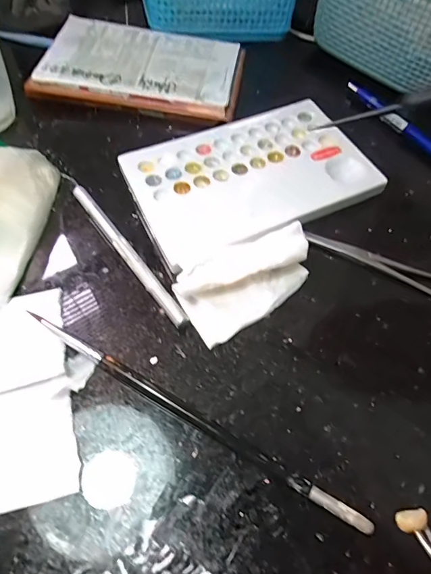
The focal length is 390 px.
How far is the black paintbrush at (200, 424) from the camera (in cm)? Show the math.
Opposite edges: (35, 318), (374, 531)
Actual size across the view ≈ 18.8 cm
Apparent size = √((374 - 35)² + (531 - 318)²) = 400 px
Distance = focal length · actual size / apparent size = 390 · 18.8 / 400 = 18.3 cm
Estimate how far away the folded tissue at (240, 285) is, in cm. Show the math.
Opposite edges: (187, 317), (306, 239)
Actual size across the view ≈ 7.9 cm
Apparent size = √((306 - 187)² + (317 - 239)²) = 142 px
Distance = focal length · actual size / apparent size = 390 · 7.9 / 142 = 21.7 cm
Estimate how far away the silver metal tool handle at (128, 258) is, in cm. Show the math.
Opposite edges: (63, 175), (184, 324)
Actual size across the view ≈ 11.2 cm
Apparent size = √((184 - 63)² + (324 - 175)²) = 192 px
Distance = focal length · actual size / apparent size = 390 · 11.2 / 192 = 22.8 cm
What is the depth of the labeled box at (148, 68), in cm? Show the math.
Opposite edges: (44, 55), (241, 82)
Actual size across the view ≈ 15.8 cm
Apparent size = √((241 - 44)² + (82 - 55)²) = 199 px
Distance = focal length · actual size / apparent size = 390 · 15.8 / 199 = 31.0 cm
